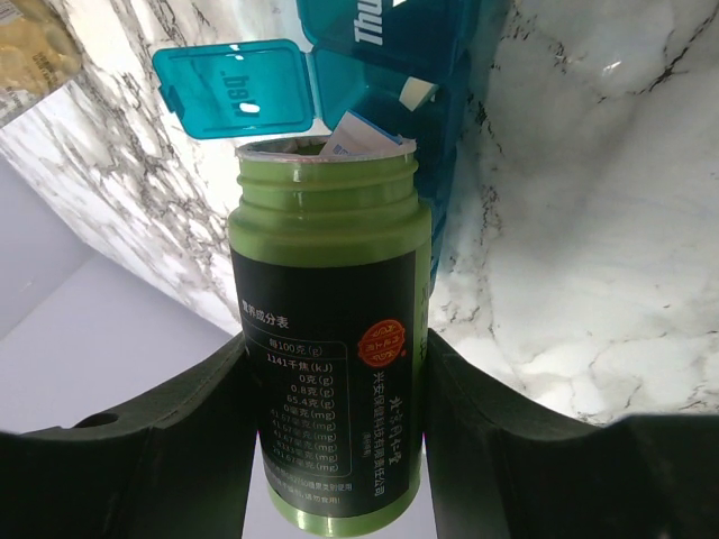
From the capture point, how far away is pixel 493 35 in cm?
10.4

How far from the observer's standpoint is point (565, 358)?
198 mm

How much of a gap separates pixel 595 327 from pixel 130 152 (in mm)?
286

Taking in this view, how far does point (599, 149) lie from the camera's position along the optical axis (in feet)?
0.369

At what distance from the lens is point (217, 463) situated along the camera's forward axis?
84 millimetres

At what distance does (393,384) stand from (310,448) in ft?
0.088

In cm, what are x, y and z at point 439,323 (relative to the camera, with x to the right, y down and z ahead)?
(4.2, 2.7, 23.9)

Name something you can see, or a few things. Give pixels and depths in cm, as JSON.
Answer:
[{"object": "green bottle", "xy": [331, 372], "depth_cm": 10.0}]

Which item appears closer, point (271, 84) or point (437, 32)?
point (437, 32)

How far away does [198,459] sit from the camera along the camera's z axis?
0.244ft

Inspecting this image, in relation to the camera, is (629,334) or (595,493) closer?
(595,493)

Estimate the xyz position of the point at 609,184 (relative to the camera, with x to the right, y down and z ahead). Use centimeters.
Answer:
(6.7, -2.5, 11.9)

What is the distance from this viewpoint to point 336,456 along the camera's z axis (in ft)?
0.362

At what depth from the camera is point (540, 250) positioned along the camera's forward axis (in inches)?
6.02

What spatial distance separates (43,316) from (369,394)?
0.726 m

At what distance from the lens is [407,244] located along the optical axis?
0.095 m

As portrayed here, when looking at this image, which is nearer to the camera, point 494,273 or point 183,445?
point 183,445

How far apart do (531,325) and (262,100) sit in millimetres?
142
